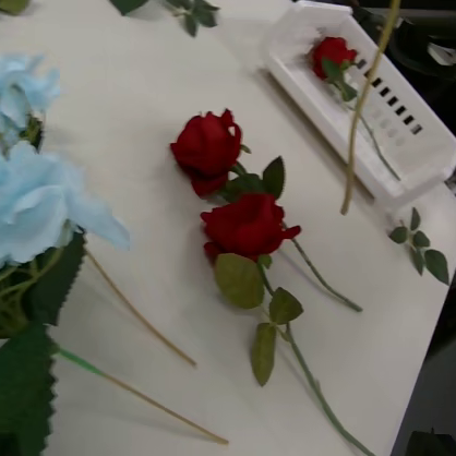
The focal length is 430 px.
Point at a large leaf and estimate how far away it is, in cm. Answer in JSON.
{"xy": [15, 387], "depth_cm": 16.8}
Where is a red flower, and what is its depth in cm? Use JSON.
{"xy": [337, 50], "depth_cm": 82.2}
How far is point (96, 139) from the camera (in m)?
0.427
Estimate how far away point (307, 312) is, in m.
0.475
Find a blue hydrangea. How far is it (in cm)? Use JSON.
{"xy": [25, 203], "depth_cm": 18.7}
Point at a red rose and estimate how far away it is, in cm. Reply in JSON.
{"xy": [206, 152], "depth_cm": 44.2}
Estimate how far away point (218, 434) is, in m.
0.335
